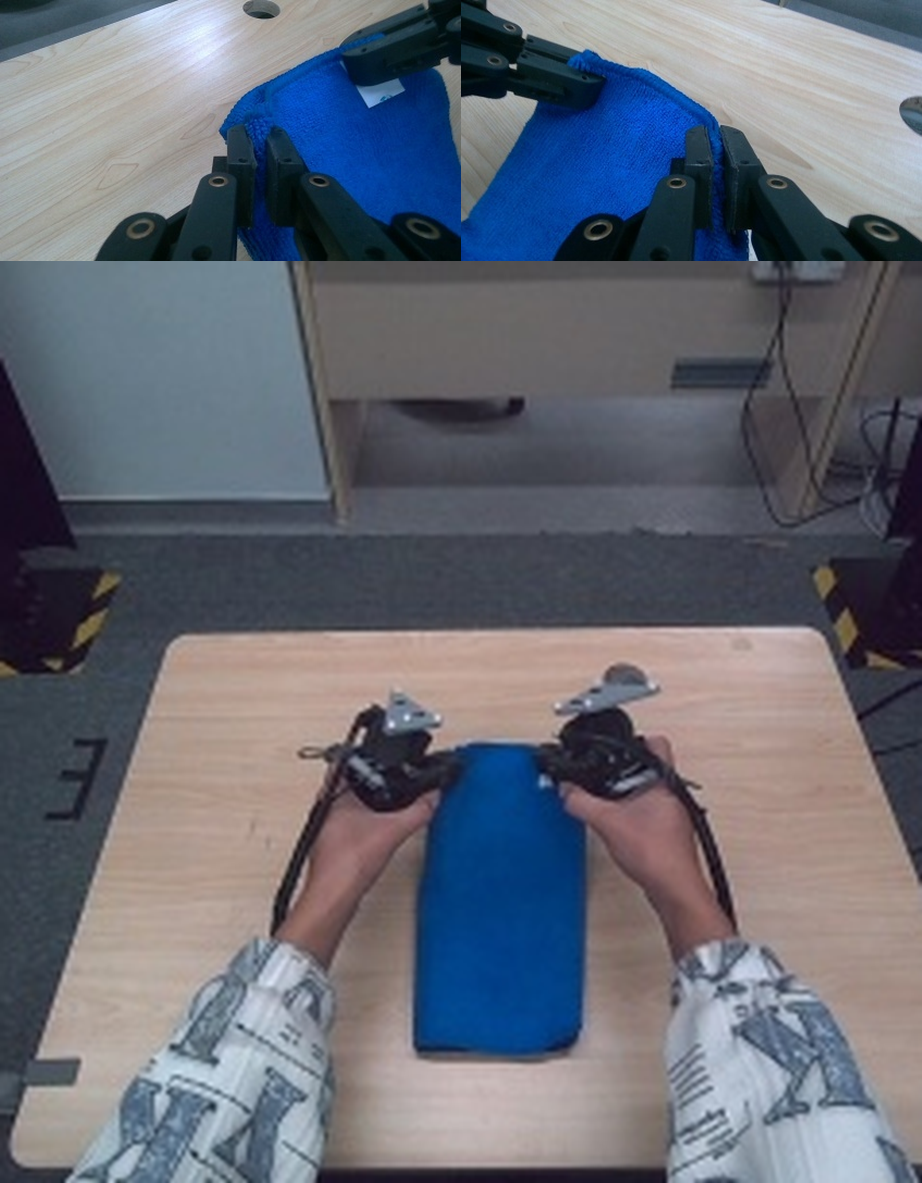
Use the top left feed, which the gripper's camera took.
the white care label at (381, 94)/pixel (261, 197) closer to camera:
pixel (261, 197)
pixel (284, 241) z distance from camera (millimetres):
83
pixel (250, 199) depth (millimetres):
77
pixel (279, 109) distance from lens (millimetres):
110
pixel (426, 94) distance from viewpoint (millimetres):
144
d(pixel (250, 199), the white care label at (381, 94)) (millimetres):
103
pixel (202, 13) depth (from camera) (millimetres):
298
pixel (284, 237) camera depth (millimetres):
84
